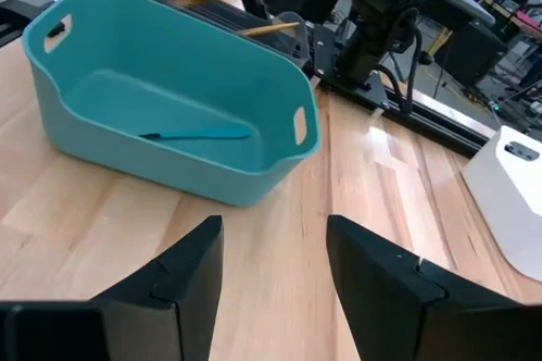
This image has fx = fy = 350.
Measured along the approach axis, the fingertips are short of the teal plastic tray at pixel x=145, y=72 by 26 centimeters.
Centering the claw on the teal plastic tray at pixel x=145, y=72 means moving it 11 centimeters left and 2 centimeters up.
